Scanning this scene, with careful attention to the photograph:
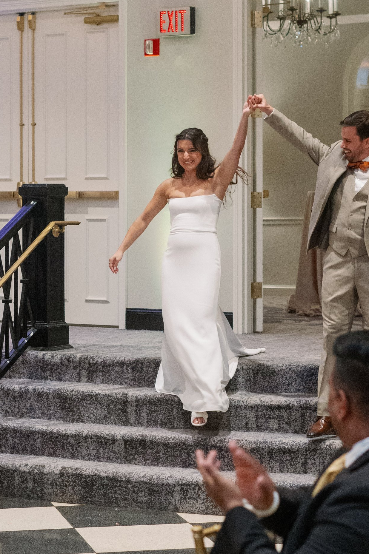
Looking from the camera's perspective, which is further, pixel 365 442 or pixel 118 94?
pixel 118 94

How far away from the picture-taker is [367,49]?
10.7 meters

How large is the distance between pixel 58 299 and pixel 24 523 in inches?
70.9

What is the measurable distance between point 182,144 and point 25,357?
5.54 feet

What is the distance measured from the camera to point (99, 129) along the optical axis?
7.72 m

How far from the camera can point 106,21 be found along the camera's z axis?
7.59 metres

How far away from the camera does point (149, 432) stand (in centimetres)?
564

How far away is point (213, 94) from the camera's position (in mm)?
7288

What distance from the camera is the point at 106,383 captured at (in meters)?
6.14

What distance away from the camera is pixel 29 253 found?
6383 millimetres

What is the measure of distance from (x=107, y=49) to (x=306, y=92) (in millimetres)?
3836

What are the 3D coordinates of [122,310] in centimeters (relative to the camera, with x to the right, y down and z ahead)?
(-45, 24, 768)

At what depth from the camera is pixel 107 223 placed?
25.4 feet

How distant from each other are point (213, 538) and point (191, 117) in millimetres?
5258

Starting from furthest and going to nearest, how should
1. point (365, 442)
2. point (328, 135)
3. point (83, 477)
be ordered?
point (328, 135) → point (83, 477) → point (365, 442)

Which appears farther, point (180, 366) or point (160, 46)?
point (160, 46)

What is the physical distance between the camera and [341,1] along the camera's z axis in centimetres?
1068

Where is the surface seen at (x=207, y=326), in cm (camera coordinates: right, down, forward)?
(12, 26, 562)

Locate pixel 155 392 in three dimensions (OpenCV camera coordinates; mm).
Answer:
(-161, 628, 5851)

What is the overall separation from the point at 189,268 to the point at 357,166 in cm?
107

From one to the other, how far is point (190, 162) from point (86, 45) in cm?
239

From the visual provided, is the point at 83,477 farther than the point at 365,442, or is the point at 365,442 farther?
the point at 83,477

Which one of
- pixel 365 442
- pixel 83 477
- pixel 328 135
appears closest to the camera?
pixel 365 442
